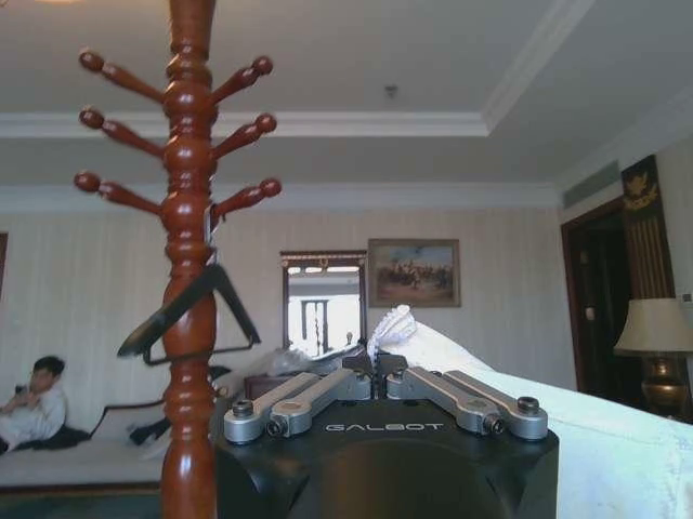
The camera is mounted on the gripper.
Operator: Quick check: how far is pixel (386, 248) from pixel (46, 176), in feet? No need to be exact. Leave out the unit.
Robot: 10
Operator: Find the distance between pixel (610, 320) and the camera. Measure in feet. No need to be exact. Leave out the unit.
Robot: 12
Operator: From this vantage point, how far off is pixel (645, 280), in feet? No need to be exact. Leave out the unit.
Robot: 9
